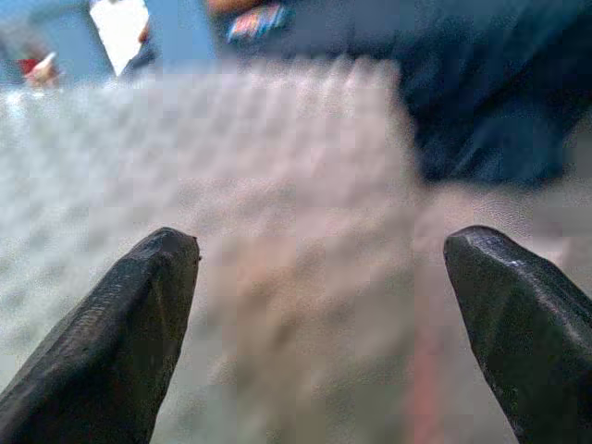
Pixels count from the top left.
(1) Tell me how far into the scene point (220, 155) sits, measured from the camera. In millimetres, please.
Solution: 153 mm
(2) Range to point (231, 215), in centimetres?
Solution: 12.9 cm
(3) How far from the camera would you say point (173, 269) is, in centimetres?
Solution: 8.2 cm
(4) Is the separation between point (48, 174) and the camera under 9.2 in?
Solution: Yes
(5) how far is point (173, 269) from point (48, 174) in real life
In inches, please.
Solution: 4.1 in
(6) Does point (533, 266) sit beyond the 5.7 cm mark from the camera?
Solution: Yes
